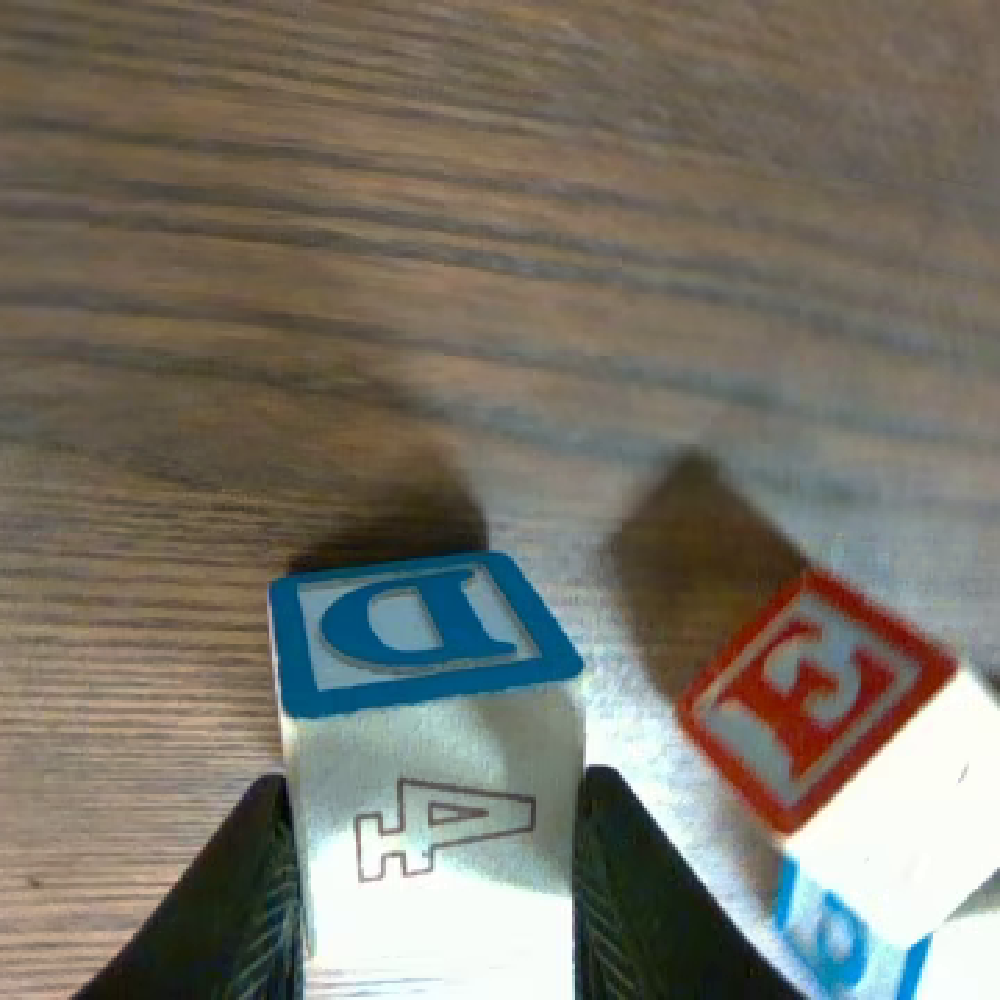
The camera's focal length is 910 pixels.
* **the red-faced cube seen at (898, 781) aperture needed:** 0.030 metres.
